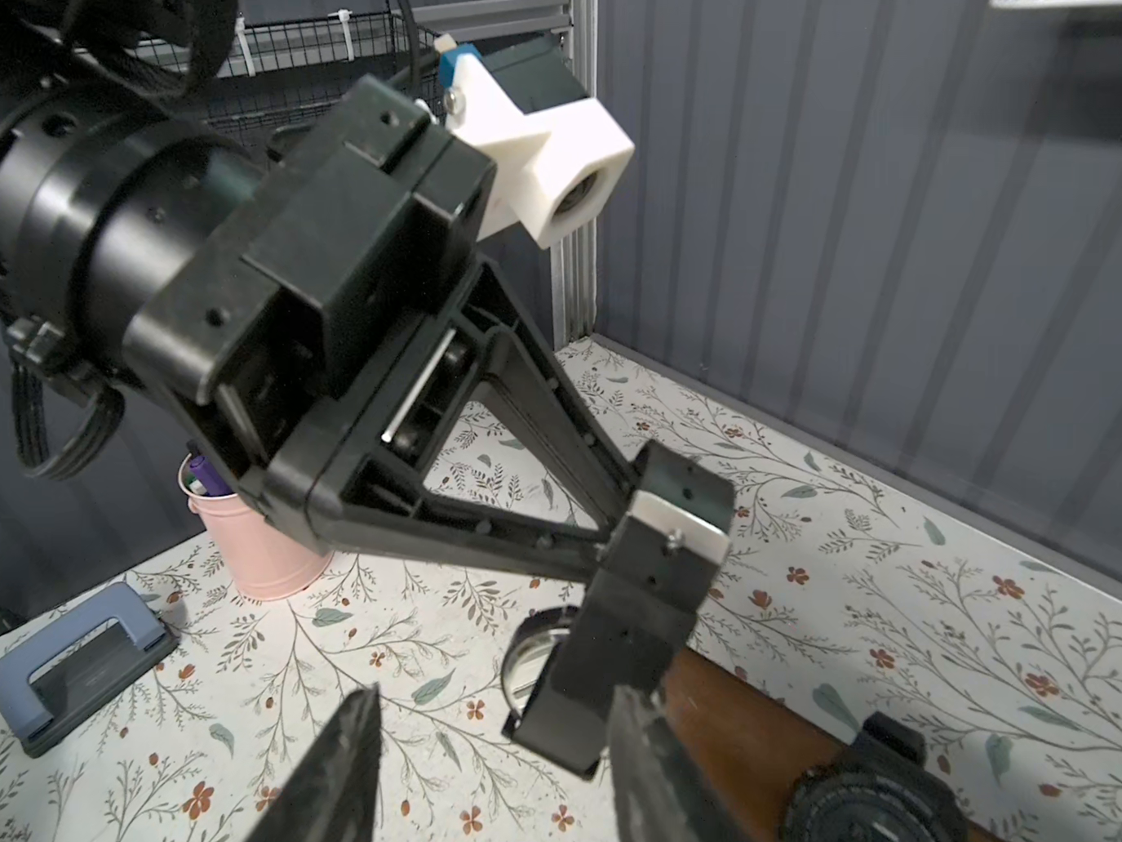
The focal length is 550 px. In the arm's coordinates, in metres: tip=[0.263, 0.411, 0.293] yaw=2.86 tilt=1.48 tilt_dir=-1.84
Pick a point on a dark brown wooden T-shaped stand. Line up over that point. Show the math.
Dark brown wooden T-shaped stand: at (750, 741)
Where the gripper would land: below the image
Offset right in the image: about 0.085 m
Offset up in the image: about 0.063 m
Image right, in the arm's axes = (cos(yaw), sin(yaw)) = (cos(2.86), sin(2.86)) = (-0.961, 0.278)
Image up, in the arm's axes = (-sin(yaw), cos(yaw)) = (-0.278, -0.961)
Move = offset right * image right + offset up * image up = 0.085 * (-0.961, 0.278) + 0.063 * (-0.278, -0.961) = (-0.099, -0.037) m
New position = tip + move = (0.263, 0.411) + (-0.099, -0.037) = (0.164, 0.374) m
Length of the move = sqrt((-0.099)^2 + (-0.037)^2) = 0.106 m
Lined up before moving (within 0.02 m)? 0.106 >= 0.02, so no
